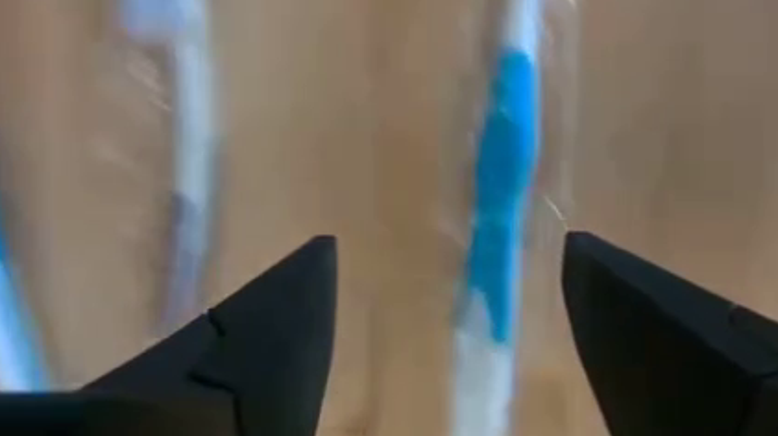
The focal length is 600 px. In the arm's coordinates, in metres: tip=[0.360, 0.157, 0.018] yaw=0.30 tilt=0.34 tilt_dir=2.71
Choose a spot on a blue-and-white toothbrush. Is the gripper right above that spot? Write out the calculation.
Blue-and-white toothbrush: at (501, 187)
Spot straight below the gripper: (482, 232)
Gap right in the image ≈ 0.004 m
Gap up in the image ≈ 0.010 m
Image right, in the arm's axes = (cos(yaw), sin(yaw)) = (cos(0.30), sin(0.30)) = (0.955, 0.296)
Image up, in the arm's axes = (-sin(yaw), cos(yaw)) = (-0.296, 0.955)
Move = gap right × image right + gap up × image up = 0.004 × (0.955, 0.296) + 0.010 × (-0.296, 0.955) = (0.001, 0.011) m
Target = tip + move = (0.360, 0.157) + (0.001, 0.011) = (0.361, 0.168) m
Distance to move = √(0.001² + 0.011²) = 0.011 m
Lined up (within 0.02 m)? 0.011 < 0.02, so yes
